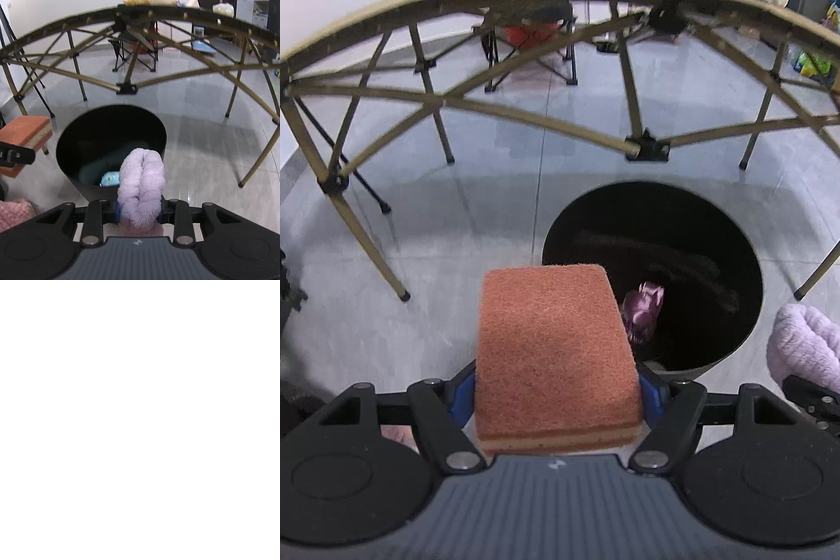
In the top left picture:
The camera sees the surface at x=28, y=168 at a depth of 23 inches.
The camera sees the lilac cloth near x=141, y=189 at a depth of 4 inches.
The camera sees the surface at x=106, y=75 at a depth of 46 inches.
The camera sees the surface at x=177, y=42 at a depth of 10 inches.
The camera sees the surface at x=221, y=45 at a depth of 94 inches.
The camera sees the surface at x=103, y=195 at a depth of 10 inches.
